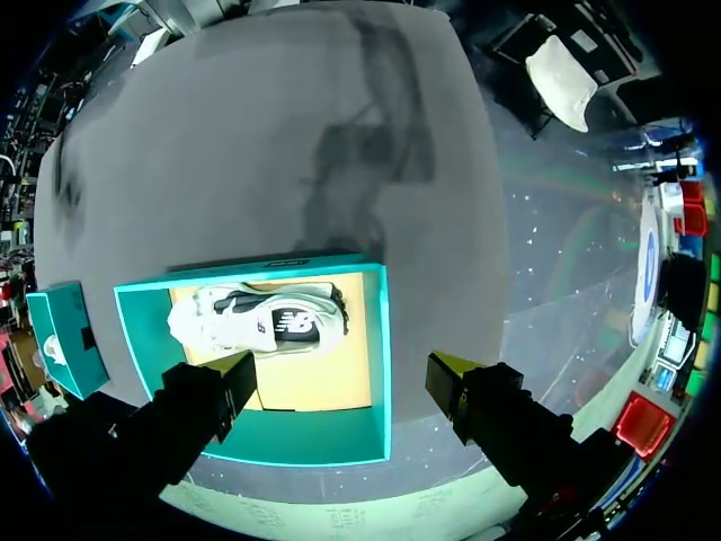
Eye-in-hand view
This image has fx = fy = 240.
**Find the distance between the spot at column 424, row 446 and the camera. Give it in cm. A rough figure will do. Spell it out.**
One hundred twenty-three centimetres.

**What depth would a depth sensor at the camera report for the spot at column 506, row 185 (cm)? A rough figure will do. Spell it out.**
One hundred twelve centimetres.

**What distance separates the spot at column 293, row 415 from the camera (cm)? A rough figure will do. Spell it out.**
Thirty-eight centimetres.

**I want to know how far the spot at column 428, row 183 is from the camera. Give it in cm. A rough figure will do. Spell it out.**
Thirty-six centimetres.

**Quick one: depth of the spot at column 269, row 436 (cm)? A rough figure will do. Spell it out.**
Thirty-two centimetres.

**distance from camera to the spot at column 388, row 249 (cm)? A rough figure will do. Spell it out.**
Thirty-seven centimetres.

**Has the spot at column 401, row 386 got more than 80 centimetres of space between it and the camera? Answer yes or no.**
No.

